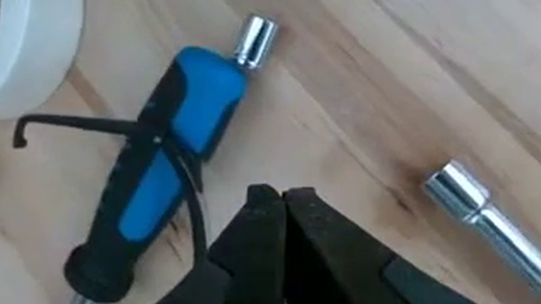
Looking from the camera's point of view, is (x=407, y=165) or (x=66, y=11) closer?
(x=407, y=165)

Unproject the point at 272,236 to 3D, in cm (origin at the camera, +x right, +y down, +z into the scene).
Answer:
(0.0, 1.2, 8.1)

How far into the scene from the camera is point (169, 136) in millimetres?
218

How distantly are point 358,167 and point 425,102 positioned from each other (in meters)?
0.037

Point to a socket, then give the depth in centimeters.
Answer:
[497, 224], 20.3 centimeters

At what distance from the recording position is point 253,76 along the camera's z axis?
0.788 feet

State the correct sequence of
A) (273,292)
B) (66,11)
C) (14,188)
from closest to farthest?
(273,292)
(66,11)
(14,188)

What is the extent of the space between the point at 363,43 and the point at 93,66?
0.443ft

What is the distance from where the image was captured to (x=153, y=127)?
22.0 cm

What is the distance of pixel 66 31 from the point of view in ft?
0.854

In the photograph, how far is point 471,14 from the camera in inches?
8.16

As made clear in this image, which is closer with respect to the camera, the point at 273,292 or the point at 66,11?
the point at 273,292

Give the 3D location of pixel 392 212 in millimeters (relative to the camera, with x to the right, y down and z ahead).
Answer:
(47, 23, 225)

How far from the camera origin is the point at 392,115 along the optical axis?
221 millimetres

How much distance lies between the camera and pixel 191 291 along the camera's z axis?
0.065 metres

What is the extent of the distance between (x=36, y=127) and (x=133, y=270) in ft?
0.324

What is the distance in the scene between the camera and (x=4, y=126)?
11.67 inches

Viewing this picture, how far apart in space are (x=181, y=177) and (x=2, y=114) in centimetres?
11.5
